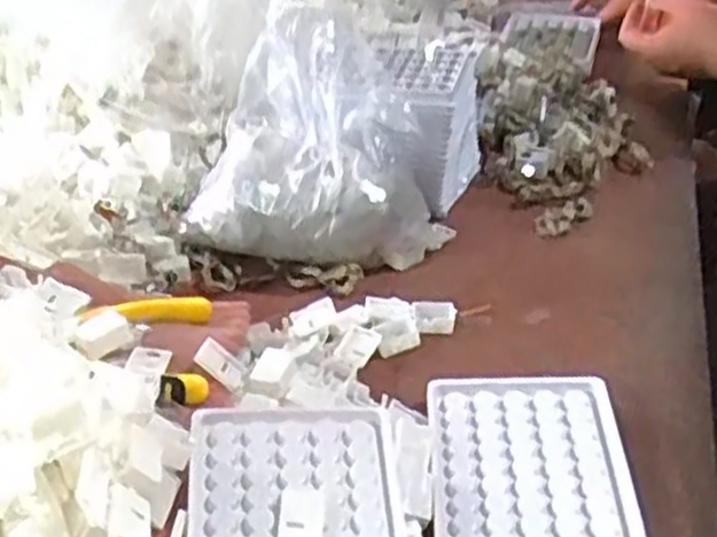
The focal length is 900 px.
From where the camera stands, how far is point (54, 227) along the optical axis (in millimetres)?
631

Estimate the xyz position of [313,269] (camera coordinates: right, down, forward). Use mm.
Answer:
(-30, 0, 603)

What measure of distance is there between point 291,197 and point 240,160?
0.176ft

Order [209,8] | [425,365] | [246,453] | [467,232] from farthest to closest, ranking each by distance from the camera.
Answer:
[209,8] → [467,232] → [425,365] → [246,453]

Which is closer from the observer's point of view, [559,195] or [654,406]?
[654,406]

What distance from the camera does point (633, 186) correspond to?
2.290 feet

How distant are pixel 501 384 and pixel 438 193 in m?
0.194

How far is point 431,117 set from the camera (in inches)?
23.88

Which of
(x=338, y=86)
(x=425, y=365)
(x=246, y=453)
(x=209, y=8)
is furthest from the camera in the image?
(x=209, y=8)

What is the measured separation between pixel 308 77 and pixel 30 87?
1.046ft

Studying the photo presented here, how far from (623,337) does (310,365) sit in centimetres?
19.0

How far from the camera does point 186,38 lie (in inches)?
29.02

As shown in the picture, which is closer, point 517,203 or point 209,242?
point 209,242

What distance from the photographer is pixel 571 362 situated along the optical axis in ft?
1.757

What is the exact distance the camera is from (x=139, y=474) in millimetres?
362

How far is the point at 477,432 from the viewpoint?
1.549ft

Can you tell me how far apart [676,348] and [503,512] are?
0.579ft

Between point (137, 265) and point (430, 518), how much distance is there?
0.265 meters

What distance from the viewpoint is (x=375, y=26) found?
0.940m

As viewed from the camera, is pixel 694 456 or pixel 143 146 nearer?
pixel 694 456

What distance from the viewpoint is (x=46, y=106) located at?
0.744 metres

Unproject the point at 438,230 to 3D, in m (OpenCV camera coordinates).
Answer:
(0.055, -0.027, 0.628)

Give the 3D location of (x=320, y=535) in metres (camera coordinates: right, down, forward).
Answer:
(-0.016, 0.115, 0.388)
